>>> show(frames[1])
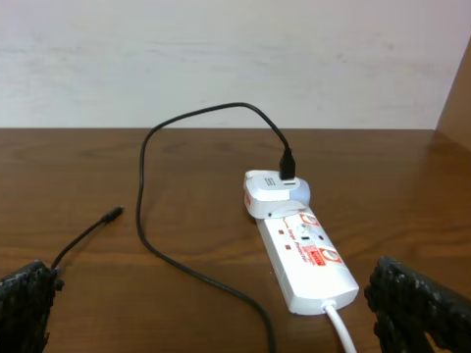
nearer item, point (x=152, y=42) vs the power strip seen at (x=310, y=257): the power strip seen at (x=310, y=257)
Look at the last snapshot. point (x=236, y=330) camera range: 26.2 cm
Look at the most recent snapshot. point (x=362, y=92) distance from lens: 62.2 cm
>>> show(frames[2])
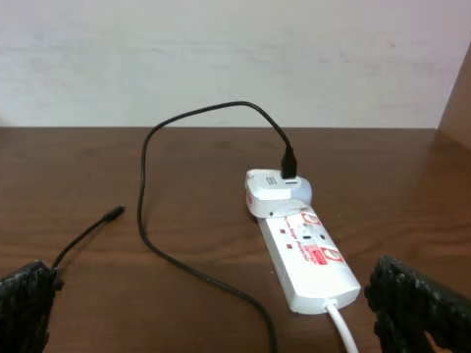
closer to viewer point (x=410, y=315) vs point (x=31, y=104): point (x=410, y=315)
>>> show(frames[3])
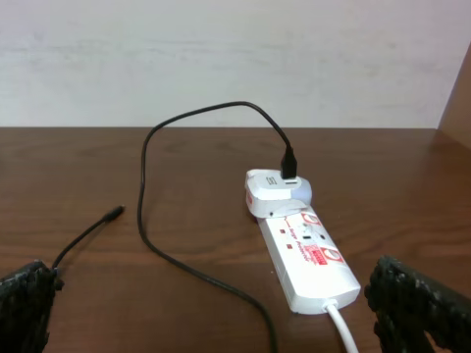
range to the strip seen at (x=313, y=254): 30.7 cm
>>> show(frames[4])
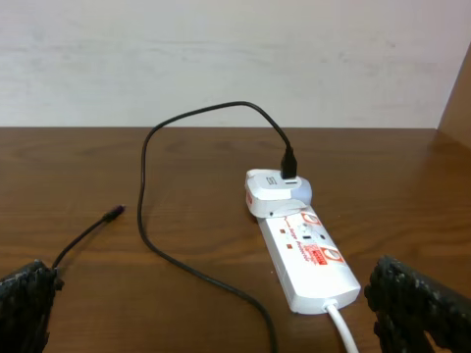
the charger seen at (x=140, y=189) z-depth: 40.7 cm
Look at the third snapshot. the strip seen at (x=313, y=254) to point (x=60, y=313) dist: 23.2 cm
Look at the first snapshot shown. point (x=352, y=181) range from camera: 47.6 cm
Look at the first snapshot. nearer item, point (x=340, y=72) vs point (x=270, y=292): point (x=270, y=292)
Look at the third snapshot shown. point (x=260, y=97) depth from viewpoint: 59.3 cm
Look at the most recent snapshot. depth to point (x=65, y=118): 55.6 cm
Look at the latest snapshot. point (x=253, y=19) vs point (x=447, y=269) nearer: point (x=447, y=269)
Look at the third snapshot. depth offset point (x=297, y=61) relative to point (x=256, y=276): 26.0 cm
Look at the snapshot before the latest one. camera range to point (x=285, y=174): 36.0 cm
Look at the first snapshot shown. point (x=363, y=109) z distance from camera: 63.9 cm
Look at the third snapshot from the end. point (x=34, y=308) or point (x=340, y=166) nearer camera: point (x=34, y=308)
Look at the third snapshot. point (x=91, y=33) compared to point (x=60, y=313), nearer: point (x=60, y=313)
